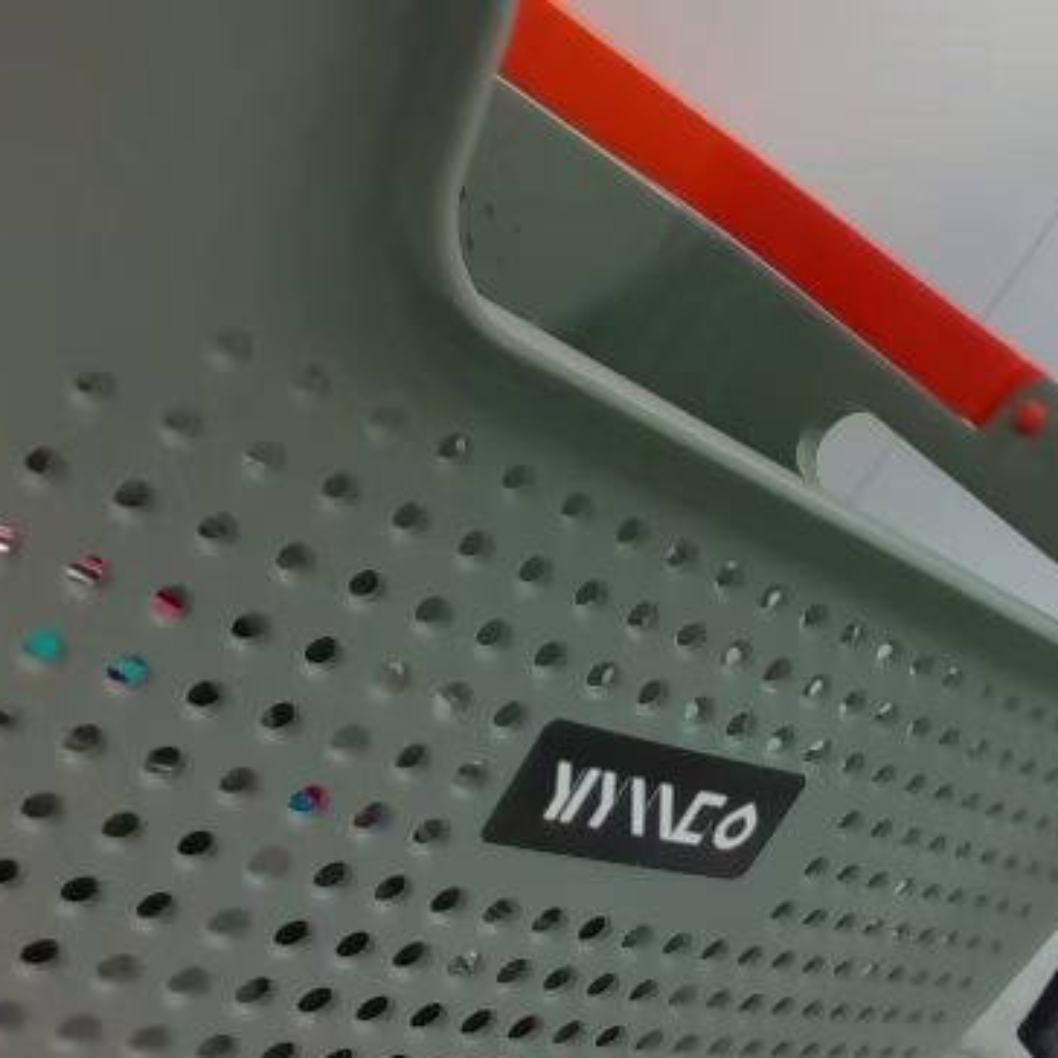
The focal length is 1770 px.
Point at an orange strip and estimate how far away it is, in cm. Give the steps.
Pixel: (562, 65)
Opposite edges: (743, 242), (789, 182)
Apparent span = √((789 − 743)² + (242 − 182)²) = 76 px
True span ≈ 2.1 cm
Distance from the camera = focal length × true span ÷ apparent span = 1770 × 2.1 ÷ 76 = 48.9 cm
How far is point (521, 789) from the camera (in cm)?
24.7
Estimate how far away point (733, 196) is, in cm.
50.9
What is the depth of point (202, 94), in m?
0.168
